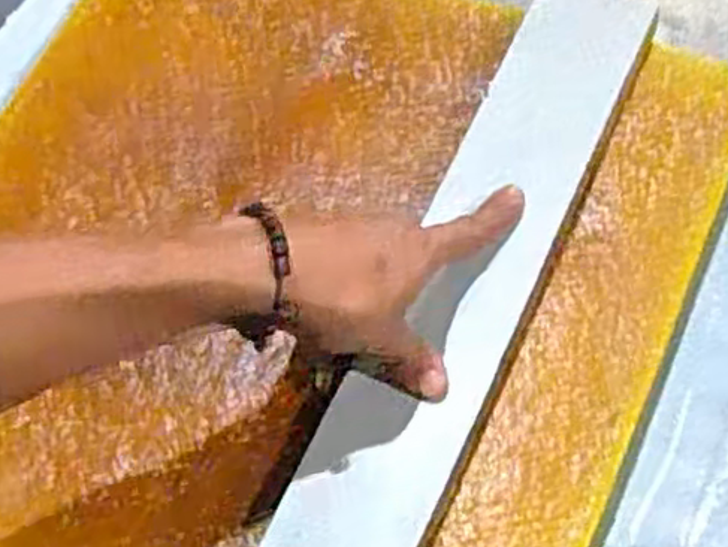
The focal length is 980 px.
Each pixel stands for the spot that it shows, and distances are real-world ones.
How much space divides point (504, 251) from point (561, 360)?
6.6cm

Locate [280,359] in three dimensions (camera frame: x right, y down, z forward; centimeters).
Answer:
(-4.5, 4.7, 53.4)

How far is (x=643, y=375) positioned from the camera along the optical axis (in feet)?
1.651

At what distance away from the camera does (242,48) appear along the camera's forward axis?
660 millimetres

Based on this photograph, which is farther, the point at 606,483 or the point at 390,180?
the point at 390,180

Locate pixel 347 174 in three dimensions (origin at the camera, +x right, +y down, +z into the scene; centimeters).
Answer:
(-0.9, -5.8, 58.9)

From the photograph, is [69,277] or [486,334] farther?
[486,334]

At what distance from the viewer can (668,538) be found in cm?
48.6

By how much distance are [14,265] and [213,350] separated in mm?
179

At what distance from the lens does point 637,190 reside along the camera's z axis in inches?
21.60

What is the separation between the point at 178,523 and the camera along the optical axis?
50.6 cm

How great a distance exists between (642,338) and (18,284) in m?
0.311

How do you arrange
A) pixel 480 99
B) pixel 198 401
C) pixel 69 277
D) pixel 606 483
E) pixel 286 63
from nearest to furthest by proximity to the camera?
pixel 69 277 → pixel 606 483 → pixel 198 401 → pixel 480 99 → pixel 286 63

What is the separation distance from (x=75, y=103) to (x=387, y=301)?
32.4cm

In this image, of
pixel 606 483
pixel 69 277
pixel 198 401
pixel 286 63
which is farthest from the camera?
pixel 286 63

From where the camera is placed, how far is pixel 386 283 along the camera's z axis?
438mm

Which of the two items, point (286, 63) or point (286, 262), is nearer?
point (286, 262)

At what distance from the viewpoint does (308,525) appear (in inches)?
18.68

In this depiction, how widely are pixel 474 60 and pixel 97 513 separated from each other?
340mm

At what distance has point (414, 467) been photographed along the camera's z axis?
47.9 centimetres

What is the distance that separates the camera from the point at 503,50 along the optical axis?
598mm

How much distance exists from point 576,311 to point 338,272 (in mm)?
159

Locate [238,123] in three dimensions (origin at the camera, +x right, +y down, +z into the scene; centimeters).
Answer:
(-7.7, -9.2, 62.7)
